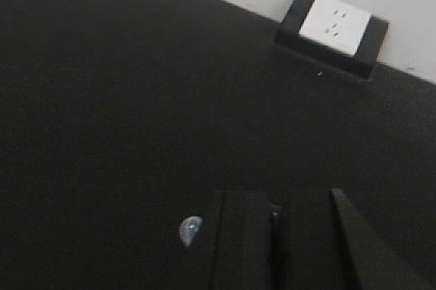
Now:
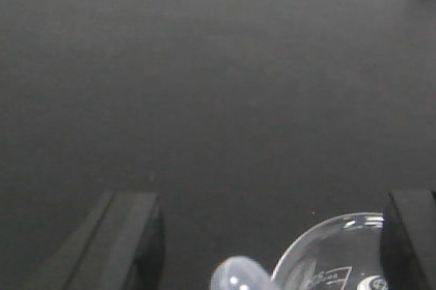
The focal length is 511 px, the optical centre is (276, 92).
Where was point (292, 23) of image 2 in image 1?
[179, 80]
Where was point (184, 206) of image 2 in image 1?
[106, 221]
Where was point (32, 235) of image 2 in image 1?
out of view
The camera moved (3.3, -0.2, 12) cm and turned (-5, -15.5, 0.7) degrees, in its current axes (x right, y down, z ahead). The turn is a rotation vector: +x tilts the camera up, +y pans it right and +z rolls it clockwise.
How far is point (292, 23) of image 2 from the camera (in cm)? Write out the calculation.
In image 1: (179, 80)
Lens distortion: small
Corrected for the turn = (179, 80) rotated by (5, 15.5, -0.7) degrees = (318, 36)
Parallax in x = 318 - 292 = 26 px
Pixels from centre = 318 - 276 = 42 px
Depth = (focal length · move right - pixels from centre · move ahead) / parallax = (511 · 3.3 - 42 · 12) / 26 = (1686.3 - 504) / 26 = 1182.3 / 26 = 45.5 cm
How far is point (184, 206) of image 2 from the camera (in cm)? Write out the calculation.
In image 1: (106, 221)
Lens distortion: small
Corrected for the turn = (106, 221) rotated by (5, 15.5, -0.7) degrees = (253, 170)
Parallax in x = 253 - 184 = 69 px
Pixels from centre = 253 - 276 = -23 px
Depth = (focal length · move right - pixels from centre · move ahead) / parallax = (511 · 3.3 - (-23) · 12) / 69 = (1686.3 - (-276)) / 69 = 1962.3 / 69 = 28.4 cm
